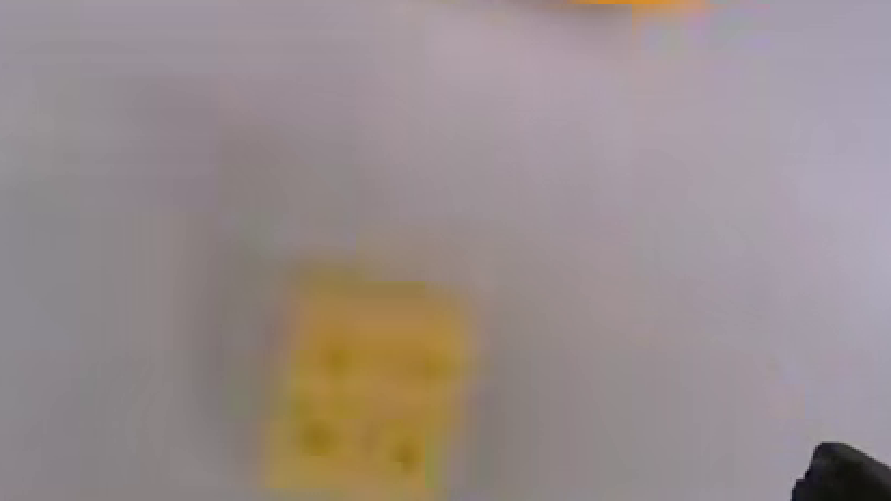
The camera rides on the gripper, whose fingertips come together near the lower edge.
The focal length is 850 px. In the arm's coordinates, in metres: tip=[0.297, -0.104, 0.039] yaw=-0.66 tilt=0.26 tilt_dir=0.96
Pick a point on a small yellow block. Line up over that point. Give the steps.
Small yellow block: pixel (372, 396)
Spot straight below the gripper: (381, 316)
Error right in the picture ≈ -0.002 m
Error up in the picture ≈ -0.015 m
Picture right, in the arm's axes = (cos(yaw), sin(yaw)) = (cos(-0.66), sin(-0.66)) = (0.790, -0.613)
Picture up, in the arm's axes = (-sin(yaw), cos(yaw)) = (0.613, 0.790)
Move = error right * picture right + error up * picture up = -0.002 * (0.790, -0.613) + (-0.015) * (0.613, 0.790) = (-0.011, -0.011) m
Goal = tip + move = (0.297, -0.104) + (-0.011, -0.011) = (0.286, -0.115) m
Distance to move = sqrt((-0.011)^2 + (-0.011)^2) = 0.016 m
Already lined up (within 0.02 m)? 0.016 < 0.02, so yes
